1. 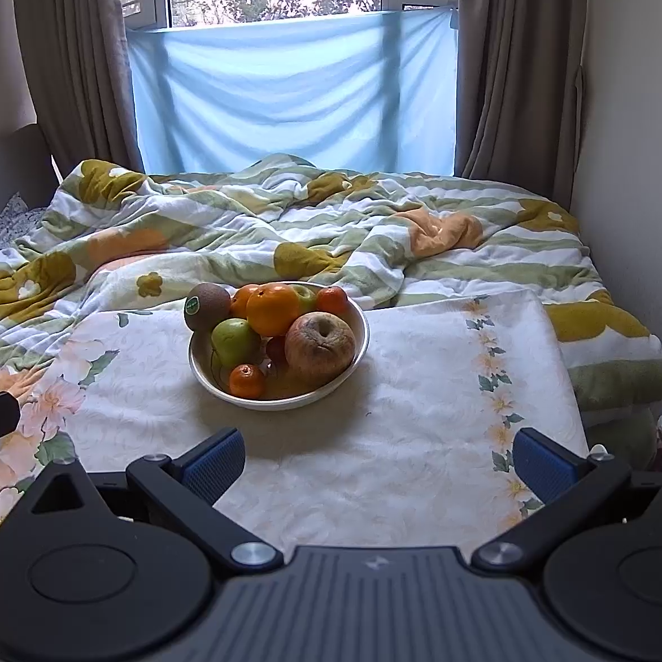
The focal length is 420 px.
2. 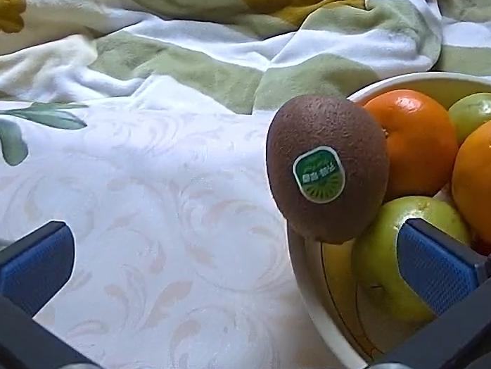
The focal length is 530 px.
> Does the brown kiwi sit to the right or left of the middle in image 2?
Right.
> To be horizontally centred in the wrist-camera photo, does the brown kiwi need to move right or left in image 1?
Right.
